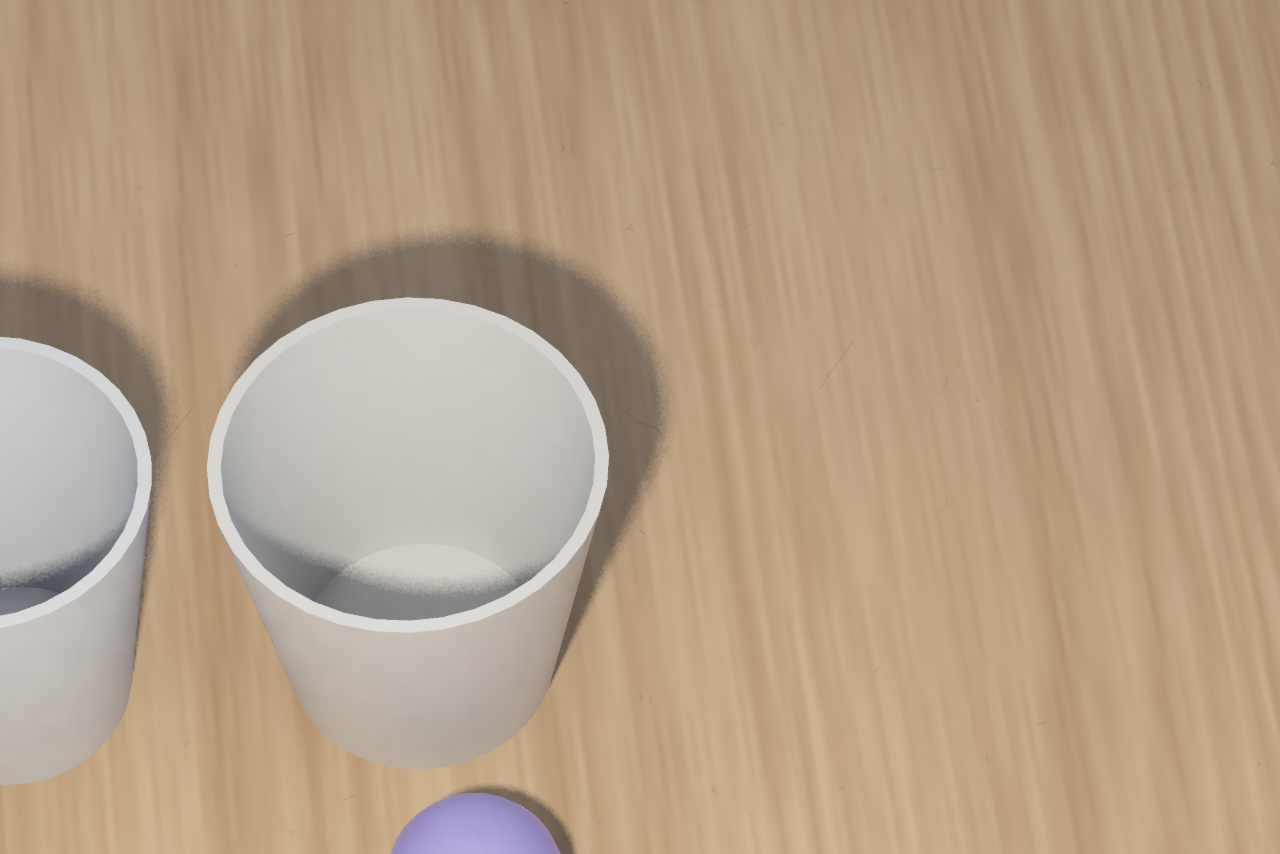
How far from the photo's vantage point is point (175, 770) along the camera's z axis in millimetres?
1214

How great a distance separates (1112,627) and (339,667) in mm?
188

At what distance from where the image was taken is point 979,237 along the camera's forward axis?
1296 millimetres

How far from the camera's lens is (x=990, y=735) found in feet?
3.997

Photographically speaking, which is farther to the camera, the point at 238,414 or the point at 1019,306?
the point at 1019,306

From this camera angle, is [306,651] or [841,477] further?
[841,477]

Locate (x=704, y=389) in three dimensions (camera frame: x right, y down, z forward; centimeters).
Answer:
(1.5, -0.9, 127.2)

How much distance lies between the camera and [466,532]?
123.8 centimetres

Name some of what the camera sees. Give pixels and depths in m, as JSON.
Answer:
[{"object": "cup", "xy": [411, 520], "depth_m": 1.237}]

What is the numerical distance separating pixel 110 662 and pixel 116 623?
0.055 feet

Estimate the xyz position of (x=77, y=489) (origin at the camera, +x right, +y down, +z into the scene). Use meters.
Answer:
(-0.127, 0.014, 1.203)

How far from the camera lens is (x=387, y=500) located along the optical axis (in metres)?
1.231

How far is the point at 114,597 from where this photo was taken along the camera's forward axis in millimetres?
1158

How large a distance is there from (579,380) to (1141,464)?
0.157 metres

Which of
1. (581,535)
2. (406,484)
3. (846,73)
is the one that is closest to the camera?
(581,535)

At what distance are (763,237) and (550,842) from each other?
19.4 cm

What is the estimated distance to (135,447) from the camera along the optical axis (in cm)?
116.1

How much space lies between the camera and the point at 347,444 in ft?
3.979
